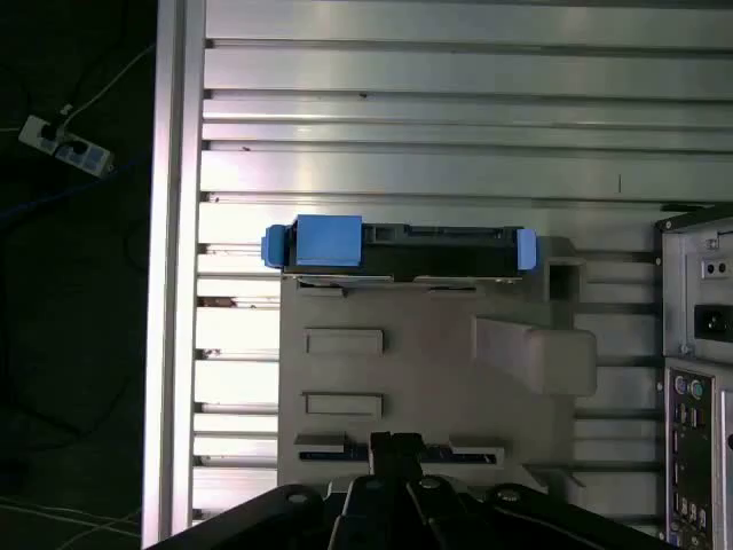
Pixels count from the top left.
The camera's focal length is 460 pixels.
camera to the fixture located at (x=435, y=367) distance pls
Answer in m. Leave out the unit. 0.332
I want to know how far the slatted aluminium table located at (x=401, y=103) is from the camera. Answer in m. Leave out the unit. 0.348
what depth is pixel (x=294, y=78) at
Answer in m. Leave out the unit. 0.349
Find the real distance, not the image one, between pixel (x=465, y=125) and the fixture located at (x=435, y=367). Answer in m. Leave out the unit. 0.184
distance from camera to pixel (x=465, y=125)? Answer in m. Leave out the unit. 0.347
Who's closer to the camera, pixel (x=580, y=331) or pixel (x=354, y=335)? pixel (x=580, y=331)
